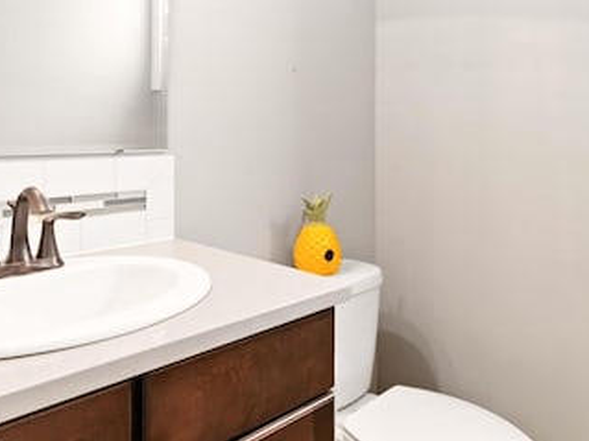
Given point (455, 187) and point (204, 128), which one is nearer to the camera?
point (204, 128)

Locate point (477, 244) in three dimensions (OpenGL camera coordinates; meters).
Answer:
(0.54, -0.07, -1.65)

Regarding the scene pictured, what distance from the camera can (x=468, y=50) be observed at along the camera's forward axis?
5.24ft

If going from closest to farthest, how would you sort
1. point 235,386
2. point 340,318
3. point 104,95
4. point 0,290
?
point 235,386 → point 0,290 → point 104,95 → point 340,318

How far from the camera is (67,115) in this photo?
3.84 ft

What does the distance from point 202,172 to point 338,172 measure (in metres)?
0.51

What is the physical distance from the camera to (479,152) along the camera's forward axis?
1.61m

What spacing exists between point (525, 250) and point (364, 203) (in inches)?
21.0

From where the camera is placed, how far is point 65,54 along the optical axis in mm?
1158

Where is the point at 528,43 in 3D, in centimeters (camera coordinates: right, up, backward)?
(64, 49, -148)

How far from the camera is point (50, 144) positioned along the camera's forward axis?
3.79 ft

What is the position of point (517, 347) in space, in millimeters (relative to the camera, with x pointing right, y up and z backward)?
(629, -351, -1608)

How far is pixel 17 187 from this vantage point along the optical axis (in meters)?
1.10

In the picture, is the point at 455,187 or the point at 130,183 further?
the point at 455,187

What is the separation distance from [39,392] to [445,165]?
136 cm

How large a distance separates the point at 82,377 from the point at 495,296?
129cm

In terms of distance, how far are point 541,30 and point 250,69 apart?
80 cm

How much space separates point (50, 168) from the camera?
1141mm

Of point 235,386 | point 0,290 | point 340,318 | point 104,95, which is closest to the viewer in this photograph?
point 235,386

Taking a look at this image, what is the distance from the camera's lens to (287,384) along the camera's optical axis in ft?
2.83

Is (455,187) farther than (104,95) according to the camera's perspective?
Yes

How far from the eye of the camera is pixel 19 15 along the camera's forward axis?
108 centimetres

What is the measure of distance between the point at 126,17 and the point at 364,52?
84cm
